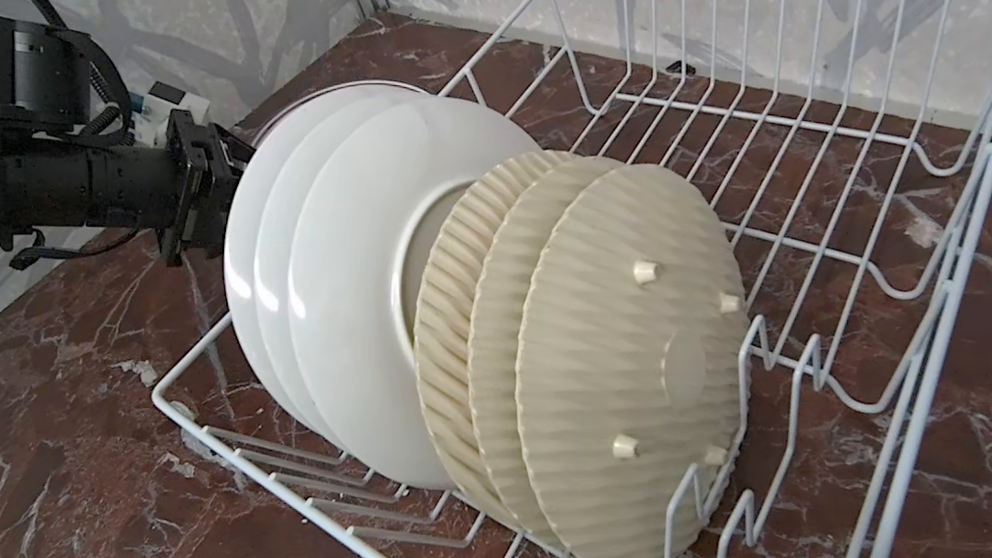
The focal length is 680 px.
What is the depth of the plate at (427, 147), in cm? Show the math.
Physical span ≈ 17.7 cm
Opposite edges: (347, 449), (440, 98)
Span in the image = √((440 - 347)² + (449 - 98)²) = 363 px
Distance = focal length · physical span / span in the image = 680 · 17.7 / 363 = 33.2 cm
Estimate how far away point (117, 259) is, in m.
0.65
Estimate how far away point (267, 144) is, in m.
0.35
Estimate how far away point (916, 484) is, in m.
0.34
